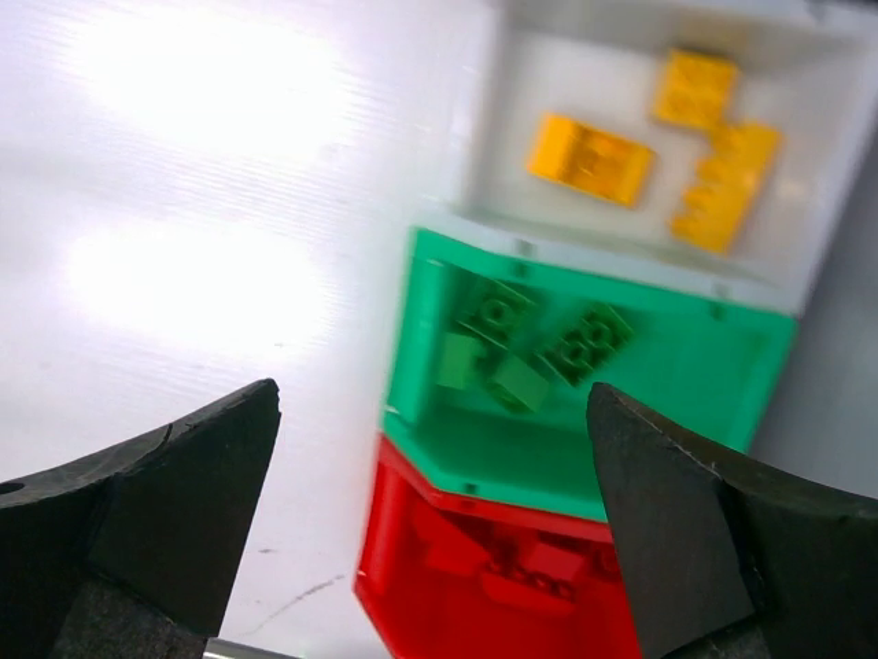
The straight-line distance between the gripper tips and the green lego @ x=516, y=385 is 6.1 inches.
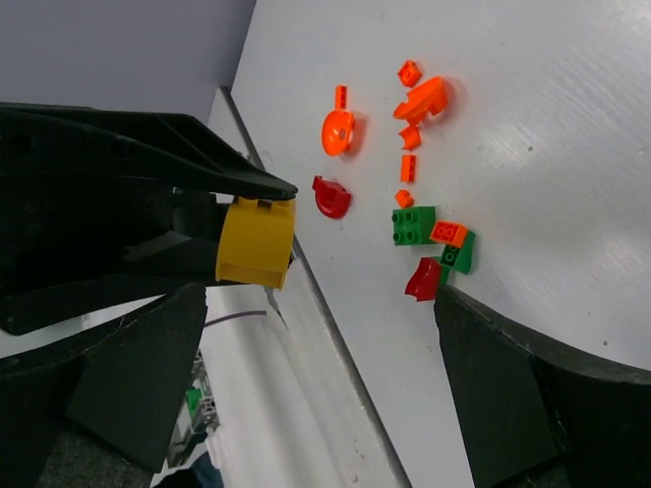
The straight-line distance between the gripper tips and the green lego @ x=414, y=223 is 7.7 inches.
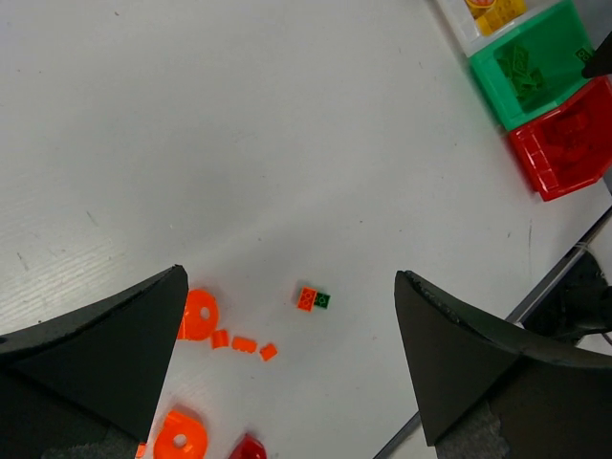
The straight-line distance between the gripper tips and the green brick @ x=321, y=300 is 10.5 inches.
